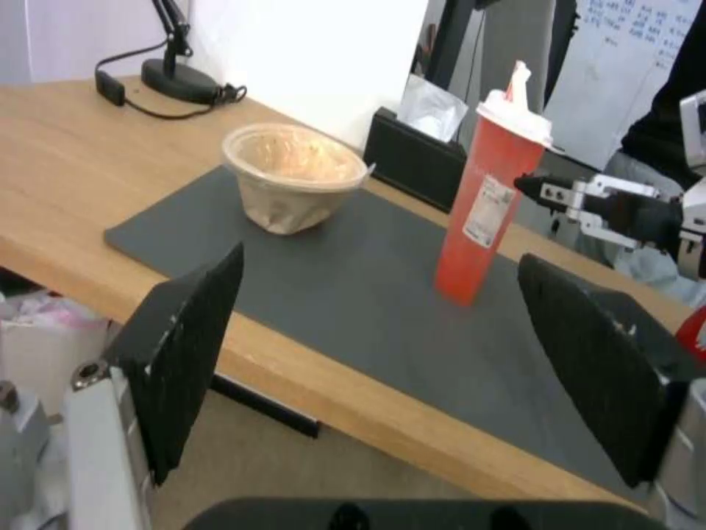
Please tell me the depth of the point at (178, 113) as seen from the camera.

61.6 cm.

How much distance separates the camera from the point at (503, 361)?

39.1 cm.

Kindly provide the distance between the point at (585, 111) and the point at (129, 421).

340.2 cm.

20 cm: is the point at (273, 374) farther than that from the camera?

Yes.

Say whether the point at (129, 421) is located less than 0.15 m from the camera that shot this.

Yes.

